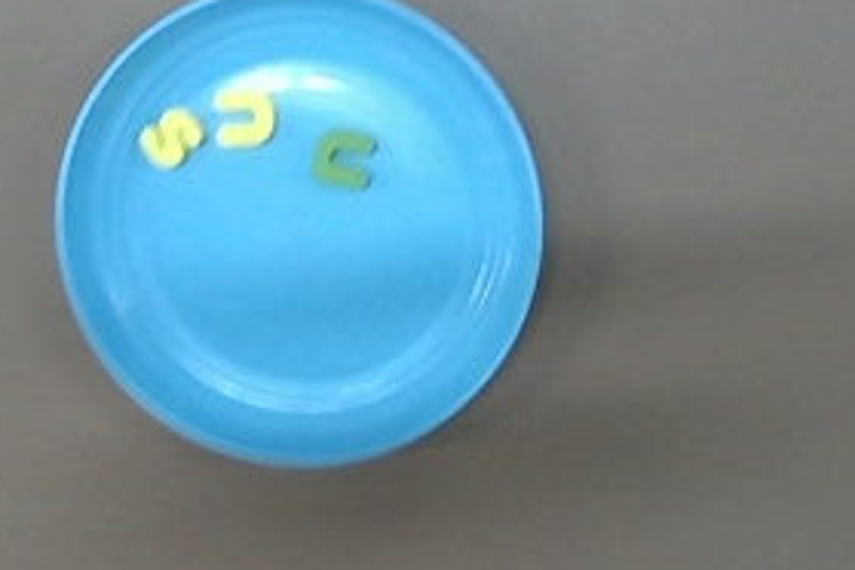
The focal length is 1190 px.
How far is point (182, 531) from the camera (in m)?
0.53
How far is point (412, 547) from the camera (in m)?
0.52
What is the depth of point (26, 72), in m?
0.50
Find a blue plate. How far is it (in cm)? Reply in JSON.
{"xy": [298, 197], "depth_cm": 49.4}
